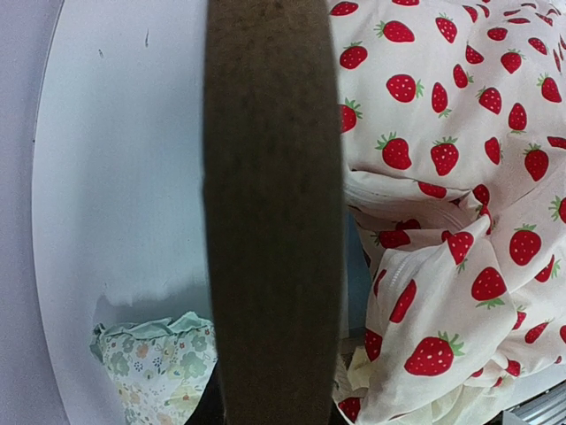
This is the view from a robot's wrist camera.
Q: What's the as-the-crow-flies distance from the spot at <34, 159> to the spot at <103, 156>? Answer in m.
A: 0.114 metres
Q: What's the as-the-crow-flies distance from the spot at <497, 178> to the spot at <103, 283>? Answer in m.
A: 0.366 metres
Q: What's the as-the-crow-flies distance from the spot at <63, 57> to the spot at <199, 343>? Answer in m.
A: 0.386 metres
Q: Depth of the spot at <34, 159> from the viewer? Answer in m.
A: 0.292 metres
